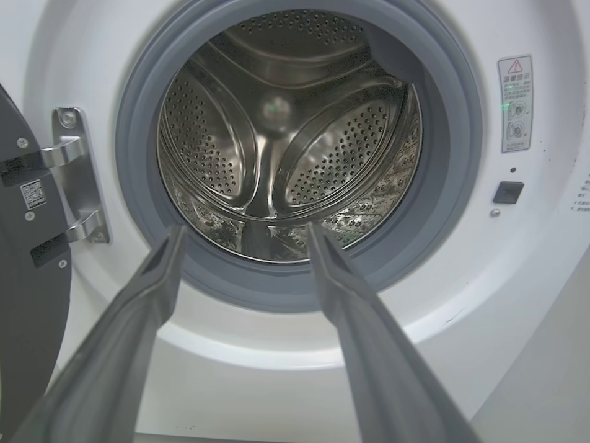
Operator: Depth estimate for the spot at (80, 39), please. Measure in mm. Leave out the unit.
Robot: 216
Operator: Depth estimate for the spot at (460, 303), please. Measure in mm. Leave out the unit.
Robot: 367
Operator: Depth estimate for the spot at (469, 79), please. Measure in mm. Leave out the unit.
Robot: 257
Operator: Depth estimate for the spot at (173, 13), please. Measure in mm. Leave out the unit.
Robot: 217
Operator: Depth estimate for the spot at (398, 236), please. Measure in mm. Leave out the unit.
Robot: 362
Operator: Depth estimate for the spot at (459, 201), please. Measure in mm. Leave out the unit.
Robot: 314
